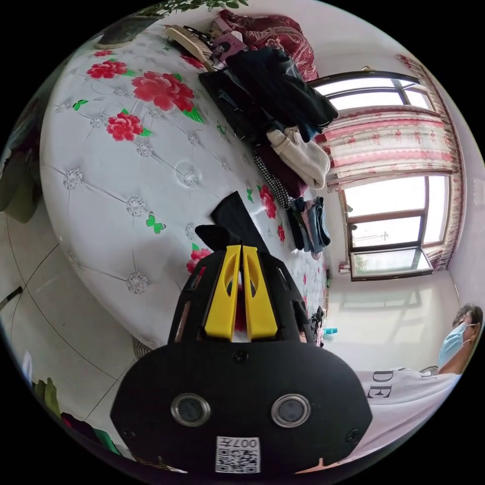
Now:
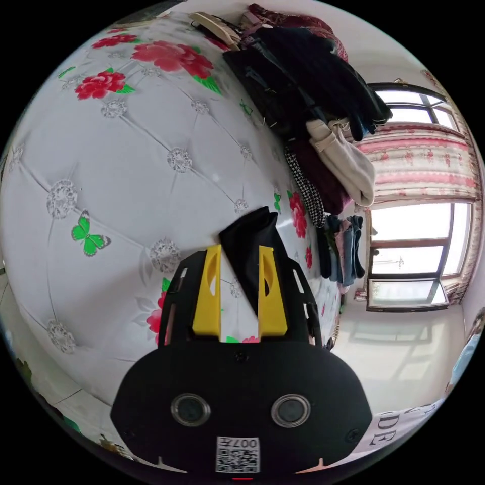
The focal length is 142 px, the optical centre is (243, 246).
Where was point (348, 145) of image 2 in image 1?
[304, 143]
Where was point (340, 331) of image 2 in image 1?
[329, 303]
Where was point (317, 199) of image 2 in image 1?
[282, 188]
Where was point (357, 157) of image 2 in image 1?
[311, 152]
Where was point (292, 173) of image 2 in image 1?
[260, 170]
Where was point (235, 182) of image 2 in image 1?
[221, 187]
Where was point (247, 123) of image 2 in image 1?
[223, 142]
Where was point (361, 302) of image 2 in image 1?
[346, 274]
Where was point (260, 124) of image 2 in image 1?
[233, 138]
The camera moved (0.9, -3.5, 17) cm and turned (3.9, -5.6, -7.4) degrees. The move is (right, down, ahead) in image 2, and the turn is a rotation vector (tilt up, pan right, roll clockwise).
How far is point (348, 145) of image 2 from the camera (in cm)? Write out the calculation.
Match in image 1: (304, 143)
Lens distortion: too large to triangulate
Depth ≈ 37.3 cm
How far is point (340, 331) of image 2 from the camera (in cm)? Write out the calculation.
Match in image 1: (329, 303)
Lens distortion: too large to triangulate
Depth ≈ 182.7 cm
